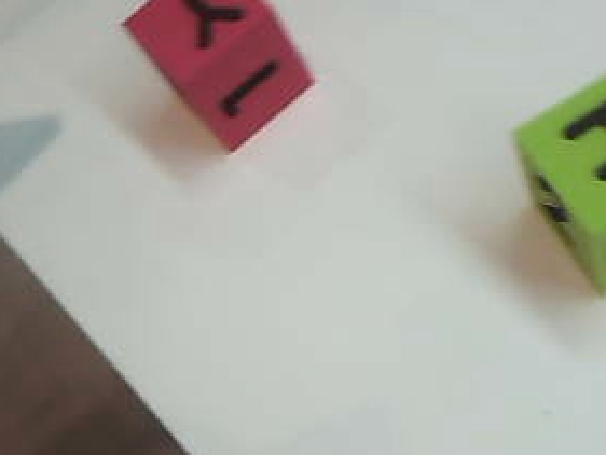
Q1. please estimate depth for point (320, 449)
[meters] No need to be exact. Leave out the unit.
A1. 0.36

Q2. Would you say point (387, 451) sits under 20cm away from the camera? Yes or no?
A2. no

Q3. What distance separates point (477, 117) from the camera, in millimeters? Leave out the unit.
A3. 409

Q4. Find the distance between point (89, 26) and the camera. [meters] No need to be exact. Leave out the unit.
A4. 0.51

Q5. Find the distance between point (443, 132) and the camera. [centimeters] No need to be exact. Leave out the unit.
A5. 41

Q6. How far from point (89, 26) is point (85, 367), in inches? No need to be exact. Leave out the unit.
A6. 35

